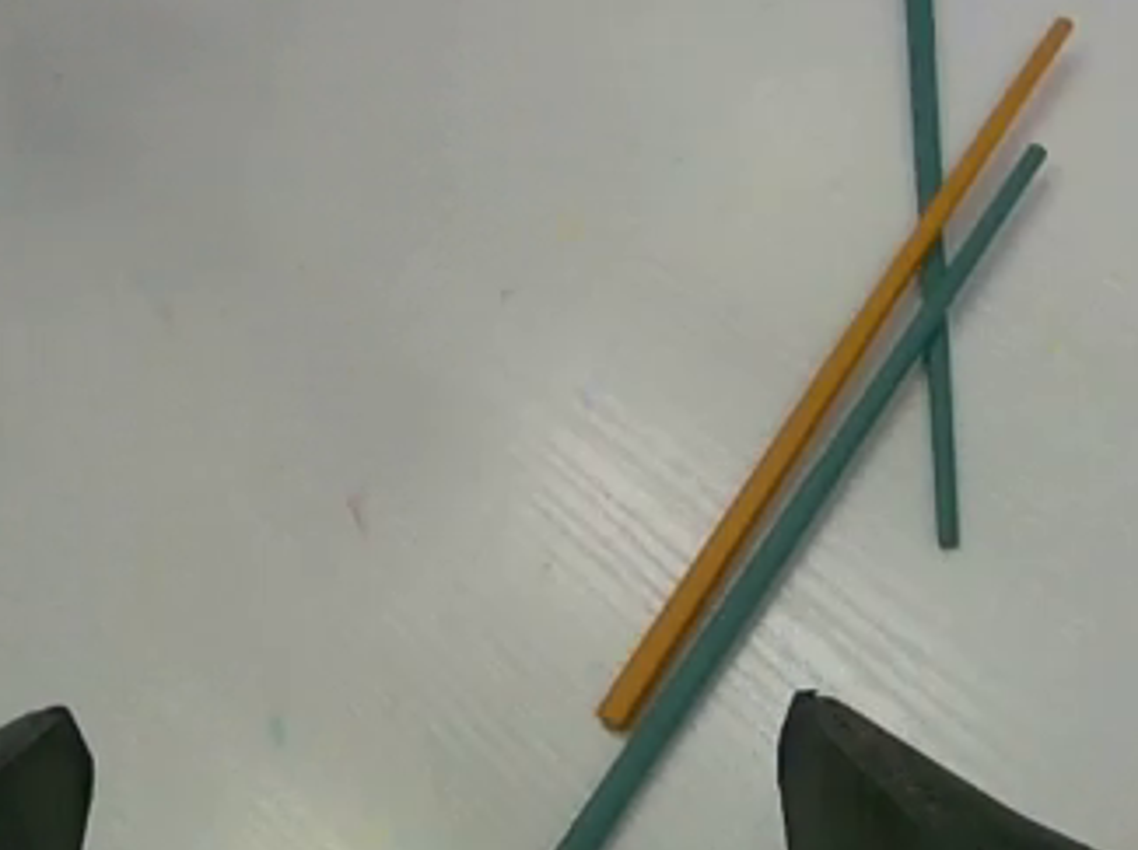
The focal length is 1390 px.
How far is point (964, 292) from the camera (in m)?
0.304
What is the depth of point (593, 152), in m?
0.344
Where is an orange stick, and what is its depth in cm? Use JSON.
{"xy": [810, 411], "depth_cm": 30.0}
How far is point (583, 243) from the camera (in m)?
0.336
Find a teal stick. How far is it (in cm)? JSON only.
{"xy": [765, 568], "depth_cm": 29.4}
